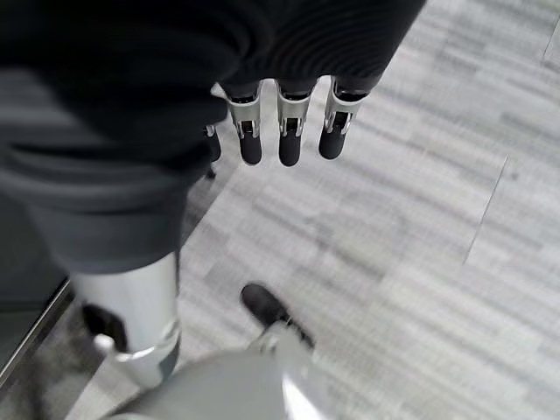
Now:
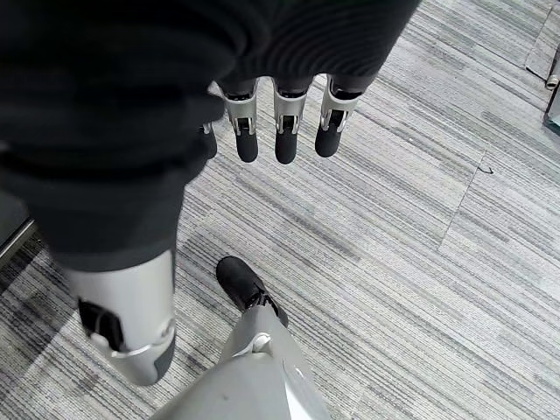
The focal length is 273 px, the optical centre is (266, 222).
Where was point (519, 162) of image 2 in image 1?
[545, 164]
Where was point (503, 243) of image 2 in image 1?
[536, 251]
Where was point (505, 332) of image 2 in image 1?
[546, 343]
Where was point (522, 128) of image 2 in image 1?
[545, 128]
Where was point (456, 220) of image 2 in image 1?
[482, 230]
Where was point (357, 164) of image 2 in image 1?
[371, 181]
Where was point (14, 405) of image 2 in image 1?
out of view
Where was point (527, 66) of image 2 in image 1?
[545, 61]
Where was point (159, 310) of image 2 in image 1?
on the gripper
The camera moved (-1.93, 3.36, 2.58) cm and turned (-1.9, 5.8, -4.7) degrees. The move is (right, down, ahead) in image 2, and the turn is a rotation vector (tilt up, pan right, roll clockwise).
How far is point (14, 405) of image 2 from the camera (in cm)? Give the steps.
Same point in image 1: out of view, so can't triangulate
Estimated depth ≈ 45.6 cm
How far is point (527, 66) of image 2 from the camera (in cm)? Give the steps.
Same point in image 1: (545, 61)
Lens distortion: too large to triangulate
Estimated depth ≈ 71.8 cm
